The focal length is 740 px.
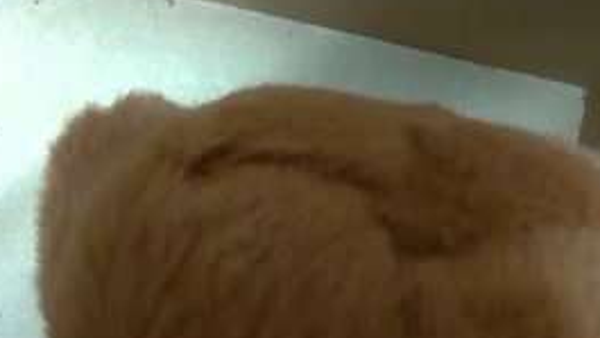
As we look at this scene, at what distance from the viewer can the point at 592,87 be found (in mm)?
173

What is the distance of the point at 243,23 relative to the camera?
0.593 ft

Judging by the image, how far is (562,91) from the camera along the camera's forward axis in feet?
0.584

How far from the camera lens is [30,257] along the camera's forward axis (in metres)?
0.180

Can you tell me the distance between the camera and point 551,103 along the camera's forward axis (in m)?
0.178

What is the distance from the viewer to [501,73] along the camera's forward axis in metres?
0.179

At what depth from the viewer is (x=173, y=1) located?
0.181 metres

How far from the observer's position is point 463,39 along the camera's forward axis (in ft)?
0.533
